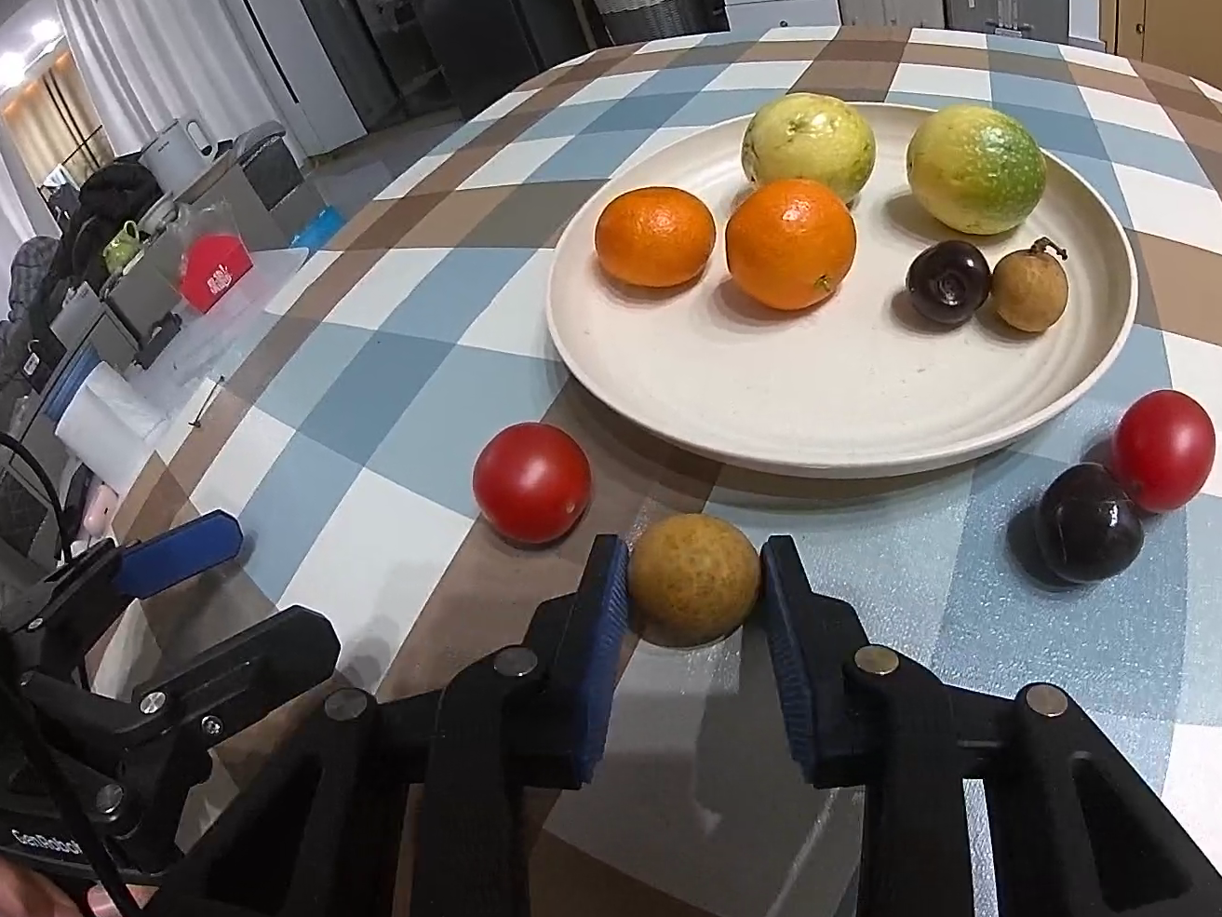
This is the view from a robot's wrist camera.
(1) If the dark purple round fruit at (951, 273) were mistakenly moved to exactly where the red tomato at (532, 475) is, would it shift to the left or right?
Solution: Left.
(2) Suppose the image is rotated 180 degrees. Which of the dark purple round fruit at (951, 273) or the red tomato at (532, 475) would end up nearer the top edge?
Solution: The red tomato.
